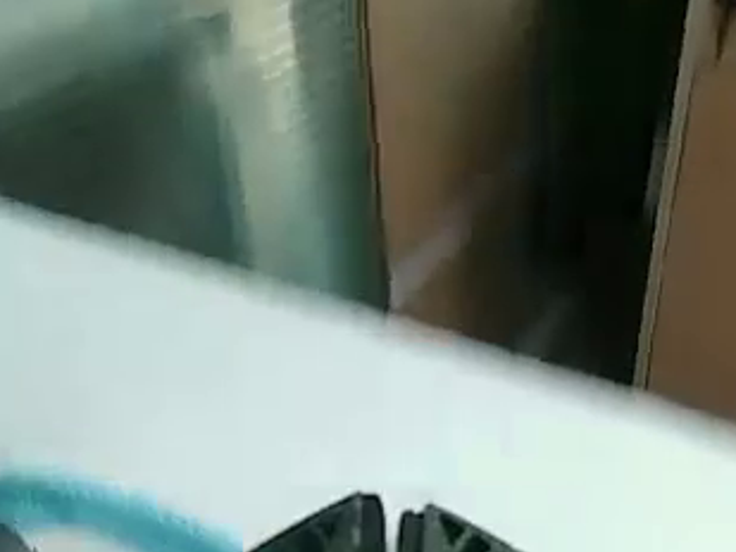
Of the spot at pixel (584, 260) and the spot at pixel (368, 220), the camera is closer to the spot at pixel (368, 220).
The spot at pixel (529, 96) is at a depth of 147 cm.
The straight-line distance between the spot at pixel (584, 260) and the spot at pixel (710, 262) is 57 cm.
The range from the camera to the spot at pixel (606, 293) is 171 cm.
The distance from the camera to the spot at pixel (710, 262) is 121 cm.
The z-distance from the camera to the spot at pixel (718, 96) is 110 cm.
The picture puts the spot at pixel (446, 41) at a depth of 126 cm.
